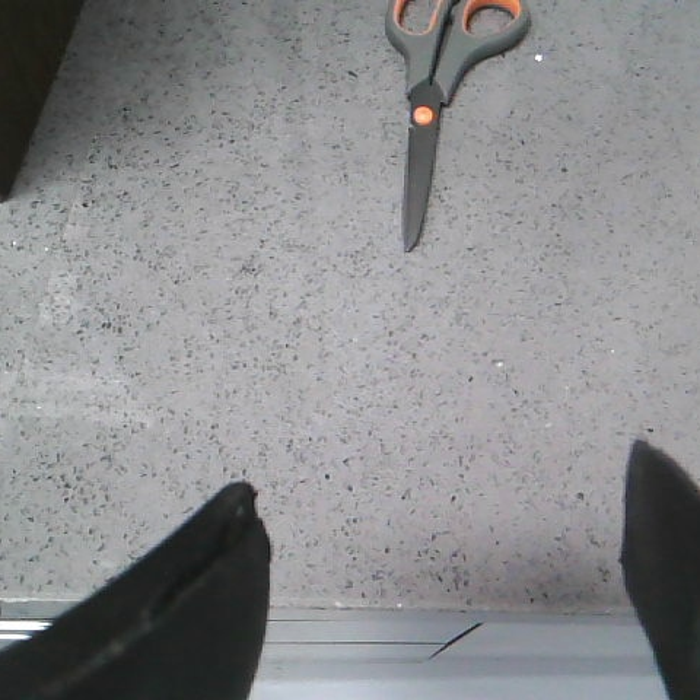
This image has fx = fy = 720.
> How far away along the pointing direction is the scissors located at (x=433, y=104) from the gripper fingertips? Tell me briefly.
Something like 295 millimetres.
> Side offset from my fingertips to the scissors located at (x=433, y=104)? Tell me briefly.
6 millimetres left, roughly.
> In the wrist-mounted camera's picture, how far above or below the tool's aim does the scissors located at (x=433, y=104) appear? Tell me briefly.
A correction of 51 millimetres up.
